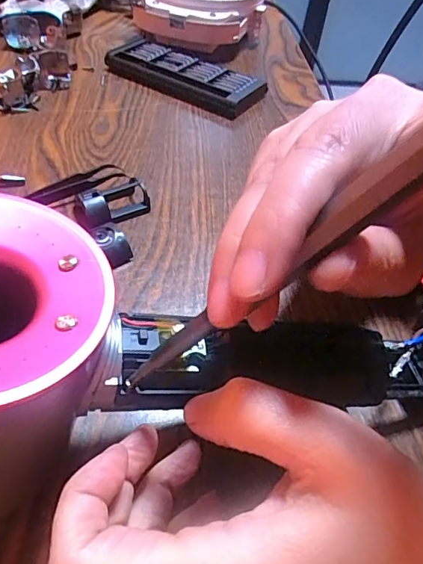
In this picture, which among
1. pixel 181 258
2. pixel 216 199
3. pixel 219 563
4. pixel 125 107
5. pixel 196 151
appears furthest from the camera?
pixel 125 107

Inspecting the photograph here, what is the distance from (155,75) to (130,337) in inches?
13.77

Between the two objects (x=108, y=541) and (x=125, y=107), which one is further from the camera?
(x=125, y=107)

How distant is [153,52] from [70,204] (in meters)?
0.241

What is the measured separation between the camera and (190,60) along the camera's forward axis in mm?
457

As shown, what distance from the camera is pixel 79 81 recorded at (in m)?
0.432

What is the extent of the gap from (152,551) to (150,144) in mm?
314

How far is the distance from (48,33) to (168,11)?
0.436 feet

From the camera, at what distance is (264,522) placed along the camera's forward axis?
11.7 centimetres

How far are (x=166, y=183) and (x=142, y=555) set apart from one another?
0.863 ft

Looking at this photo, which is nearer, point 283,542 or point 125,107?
point 283,542

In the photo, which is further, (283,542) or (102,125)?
(102,125)

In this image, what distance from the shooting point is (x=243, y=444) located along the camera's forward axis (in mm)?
126

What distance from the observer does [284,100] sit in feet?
1.466

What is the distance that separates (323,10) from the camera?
1965 millimetres

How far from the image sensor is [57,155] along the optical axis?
345 millimetres

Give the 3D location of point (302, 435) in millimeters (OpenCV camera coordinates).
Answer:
(23, 38, 120)

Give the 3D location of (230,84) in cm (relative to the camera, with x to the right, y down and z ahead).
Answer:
(1.8, -19.2, 42.6)

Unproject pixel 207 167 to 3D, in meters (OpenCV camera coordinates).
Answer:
(-0.003, -0.091, 0.353)

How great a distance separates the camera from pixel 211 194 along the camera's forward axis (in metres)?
0.332

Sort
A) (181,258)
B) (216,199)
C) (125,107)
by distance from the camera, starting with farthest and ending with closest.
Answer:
1. (125,107)
2. (216,199)
3. (181,258)

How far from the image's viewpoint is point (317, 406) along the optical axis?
0.126 m

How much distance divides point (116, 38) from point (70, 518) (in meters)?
0.532
